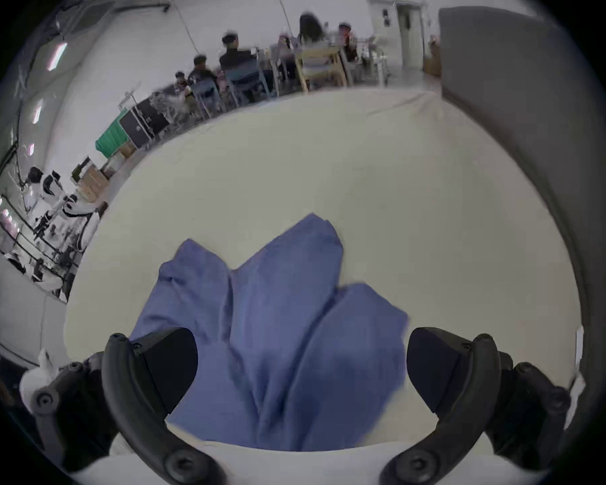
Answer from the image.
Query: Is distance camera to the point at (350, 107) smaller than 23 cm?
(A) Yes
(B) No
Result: B
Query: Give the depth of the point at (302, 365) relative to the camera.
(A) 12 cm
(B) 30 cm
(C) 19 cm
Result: C
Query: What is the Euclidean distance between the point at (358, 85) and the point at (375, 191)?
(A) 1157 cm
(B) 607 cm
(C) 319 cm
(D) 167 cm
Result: C
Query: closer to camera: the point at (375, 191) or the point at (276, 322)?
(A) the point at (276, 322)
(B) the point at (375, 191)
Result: A
